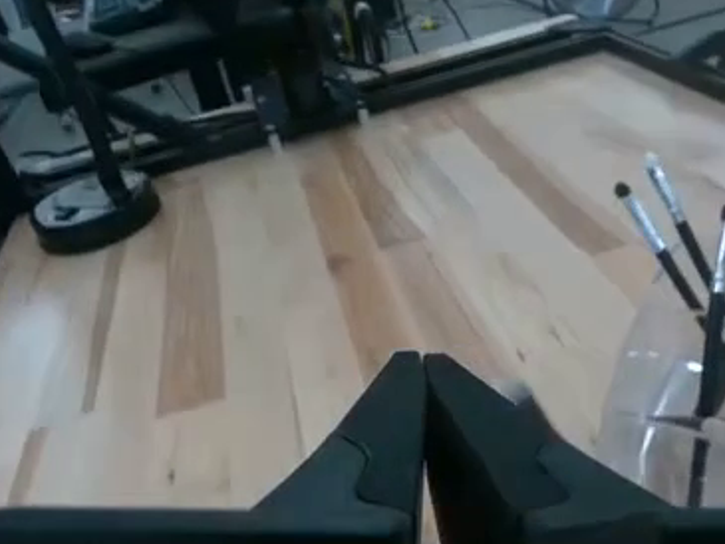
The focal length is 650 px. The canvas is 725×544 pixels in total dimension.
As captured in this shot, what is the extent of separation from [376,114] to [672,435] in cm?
52.5

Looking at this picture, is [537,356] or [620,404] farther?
[537,356]

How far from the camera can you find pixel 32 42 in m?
0.661

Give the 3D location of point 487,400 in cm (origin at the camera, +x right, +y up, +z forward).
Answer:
(1.7, -1.7, 8.5)

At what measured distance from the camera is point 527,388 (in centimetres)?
36.0

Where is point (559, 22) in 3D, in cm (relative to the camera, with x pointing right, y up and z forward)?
(25.7, 32.6, 83.4)

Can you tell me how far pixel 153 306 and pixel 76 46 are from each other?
2.224 feet

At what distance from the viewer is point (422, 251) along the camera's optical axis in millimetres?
498

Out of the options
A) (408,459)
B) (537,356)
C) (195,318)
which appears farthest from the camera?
(195,318)

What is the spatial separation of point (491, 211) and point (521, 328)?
0.481ft

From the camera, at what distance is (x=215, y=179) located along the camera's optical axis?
0.688 metres

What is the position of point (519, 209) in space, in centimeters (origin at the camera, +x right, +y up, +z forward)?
(12.7, 5.1, 51.9)

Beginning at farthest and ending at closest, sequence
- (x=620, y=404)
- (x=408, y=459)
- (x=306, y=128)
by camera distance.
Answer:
(x=306, y=128) > (x=620, y=404) > (x=408, y=459)

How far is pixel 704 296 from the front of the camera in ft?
0.993

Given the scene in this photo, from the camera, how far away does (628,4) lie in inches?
123.97

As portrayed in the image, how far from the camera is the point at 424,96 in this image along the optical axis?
0.754 meters

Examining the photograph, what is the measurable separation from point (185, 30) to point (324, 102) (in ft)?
1.473

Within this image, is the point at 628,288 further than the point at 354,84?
No

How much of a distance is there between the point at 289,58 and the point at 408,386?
68.5 centimetres

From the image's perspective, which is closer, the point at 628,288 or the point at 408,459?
the point at 408,459

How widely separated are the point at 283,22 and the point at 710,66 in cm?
43.7

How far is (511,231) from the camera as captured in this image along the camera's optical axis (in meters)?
0.494

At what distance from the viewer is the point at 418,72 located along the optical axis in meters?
0.788
